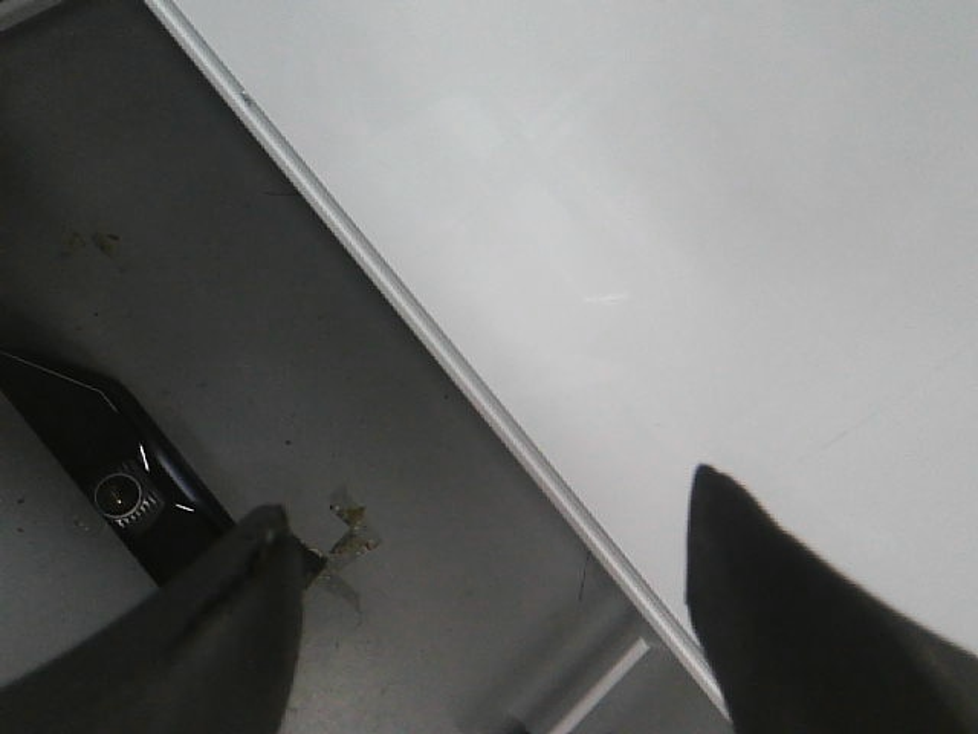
Q1. distance from fingertips to the whiteboard seen at (674, 230)? In metres, please.
A1. 0.261 m.

